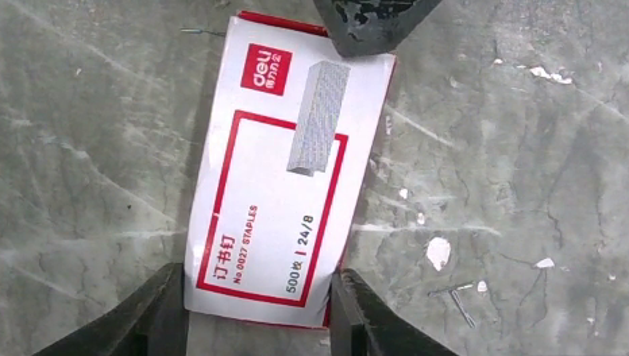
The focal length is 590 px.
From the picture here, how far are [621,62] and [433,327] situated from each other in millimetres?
82

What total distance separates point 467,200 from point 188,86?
0.077 m

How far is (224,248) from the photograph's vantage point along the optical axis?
0.136m

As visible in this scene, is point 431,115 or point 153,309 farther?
point 431,115

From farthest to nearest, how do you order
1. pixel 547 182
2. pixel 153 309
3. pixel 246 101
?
1. pixel 547 182
2. pixel 246 101
3. pixel 153 309

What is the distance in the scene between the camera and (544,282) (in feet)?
0.517

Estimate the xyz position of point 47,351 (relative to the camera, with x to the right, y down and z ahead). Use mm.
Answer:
(-41, 27, 87)

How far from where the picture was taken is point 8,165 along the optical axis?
0.476 ft

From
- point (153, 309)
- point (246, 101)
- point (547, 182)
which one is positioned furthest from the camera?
point (547, 182)

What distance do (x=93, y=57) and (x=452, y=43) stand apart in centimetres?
8.9

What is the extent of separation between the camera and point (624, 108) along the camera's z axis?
0.501 feet

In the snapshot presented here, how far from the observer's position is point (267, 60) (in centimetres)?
13.2

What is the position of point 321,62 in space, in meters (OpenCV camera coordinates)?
(0.001, -0.026, 0.133)

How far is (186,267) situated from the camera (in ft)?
0.448

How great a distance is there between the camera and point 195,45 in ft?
0.473

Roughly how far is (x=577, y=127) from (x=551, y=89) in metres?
0.012

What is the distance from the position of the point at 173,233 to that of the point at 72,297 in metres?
0.032

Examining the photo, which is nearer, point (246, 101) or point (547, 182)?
point (246, 101)

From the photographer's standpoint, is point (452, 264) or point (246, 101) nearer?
point (246, 101)

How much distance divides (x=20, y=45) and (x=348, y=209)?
9.0 cm

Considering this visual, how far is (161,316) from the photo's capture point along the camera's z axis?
107mm

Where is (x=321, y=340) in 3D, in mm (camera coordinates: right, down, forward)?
(2, 44, 156)

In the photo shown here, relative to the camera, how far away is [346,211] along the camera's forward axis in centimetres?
13.8
